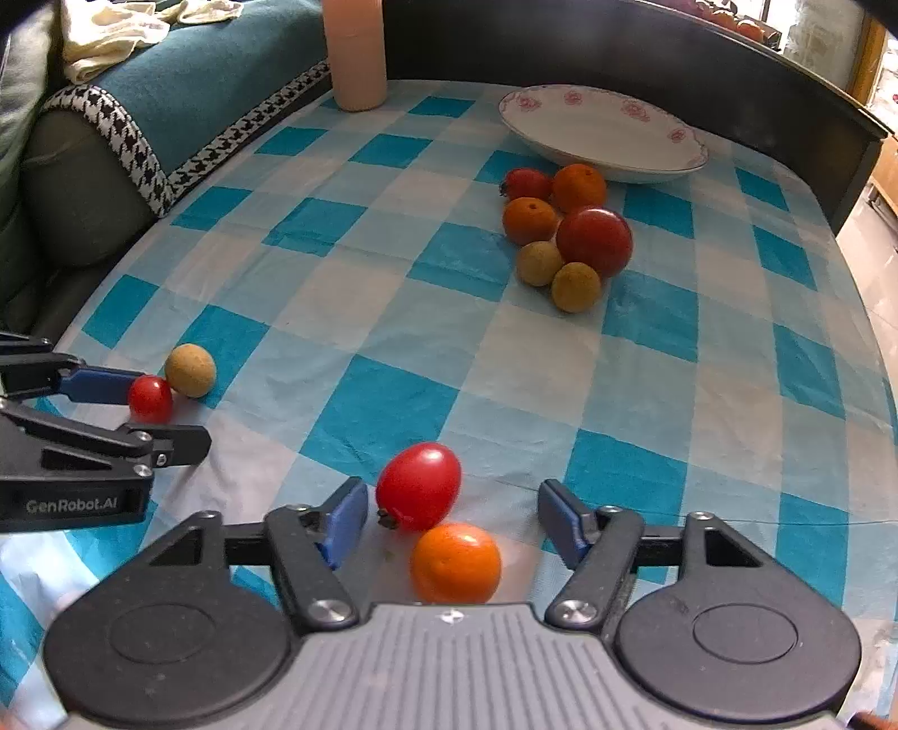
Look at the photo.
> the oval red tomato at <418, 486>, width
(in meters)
The oval red tomato at <418, 486> is approximately 0.029m in width.
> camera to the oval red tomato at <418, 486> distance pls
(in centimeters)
From the viewpoint of this photo, the oval red tomato at <418, 486> is 14.2cm away.
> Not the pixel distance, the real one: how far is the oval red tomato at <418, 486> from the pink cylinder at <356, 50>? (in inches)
The vector from the oval red tomato at <418, 486> to the pink cylinder at <356, 50> has a length of 15.9in.
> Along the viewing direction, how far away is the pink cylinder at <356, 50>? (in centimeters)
Measured from the camera, the pink cylinder at <356, 50> is 30.0cm away.
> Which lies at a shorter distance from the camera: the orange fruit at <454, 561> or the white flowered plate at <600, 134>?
Of the orange fruit at <454, 561> and the white flowered plate at <600, 134>, the one in front from the camera's view is the orange fruit.
